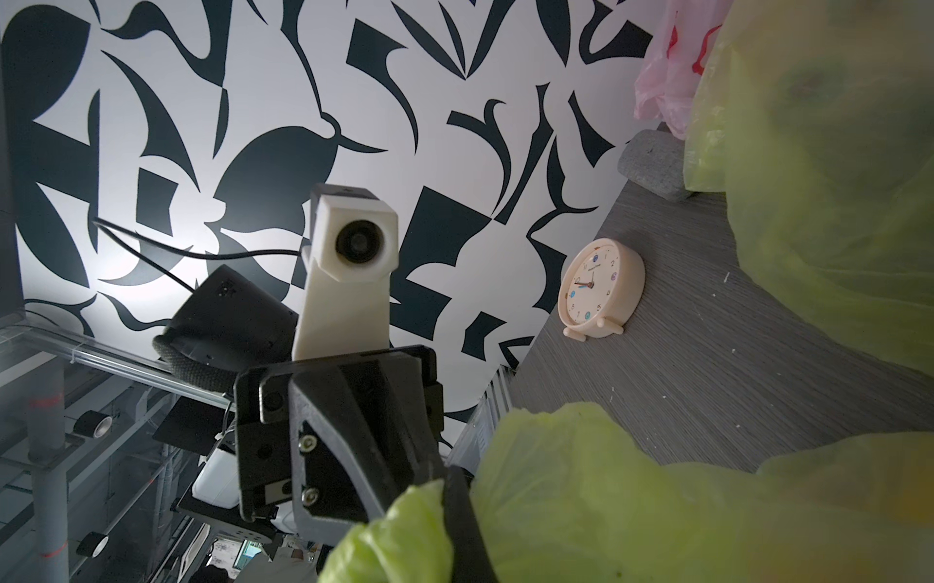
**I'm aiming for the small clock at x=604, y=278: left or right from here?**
Right

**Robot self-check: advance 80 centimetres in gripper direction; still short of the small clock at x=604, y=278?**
Nope

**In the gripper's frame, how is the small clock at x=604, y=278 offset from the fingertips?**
Right 19.4 centimetres, down 8.1 centimetres and forward 32.0 centimetres

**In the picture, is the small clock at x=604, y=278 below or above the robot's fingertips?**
Above

